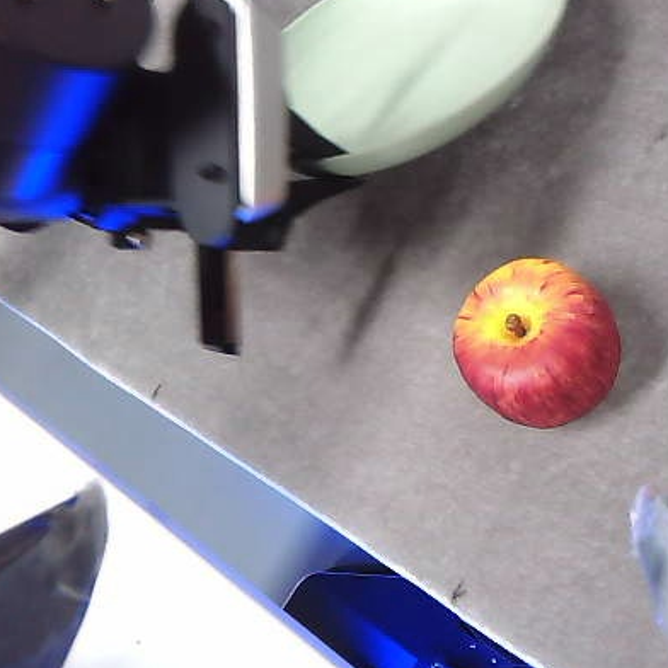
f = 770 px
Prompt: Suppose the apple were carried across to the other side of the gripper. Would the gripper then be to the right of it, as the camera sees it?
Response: yes

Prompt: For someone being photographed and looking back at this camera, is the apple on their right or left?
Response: left

